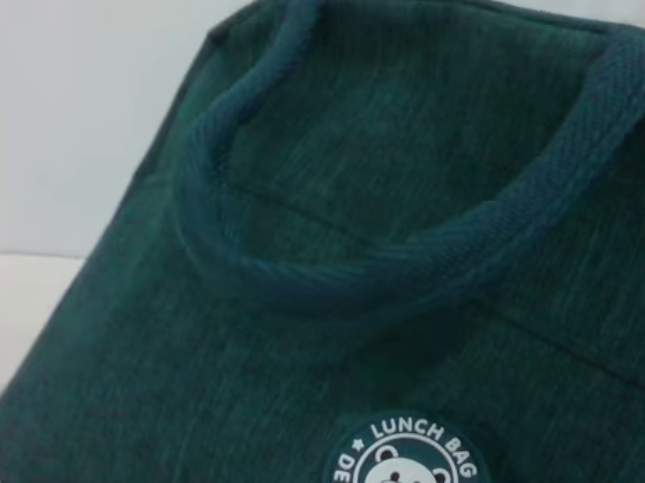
(1) Is point [39, 240] nearer the camera than point [622, 222] is?
[A] Yes
[B] No
Solution: B
(2) Point [97, 82] is how far from the camera?
[A] 101.5 cm
[B] 24.9 cm
[C] 12.3 cm
[D] 50.2 cm
Solution: D
(3) What distance separates point [620, 206] from the camera?
[A] 8.5 cm
[B] 5.5 cm
[C] 20.4 cm
[D] 13.2 cm
Solution: C
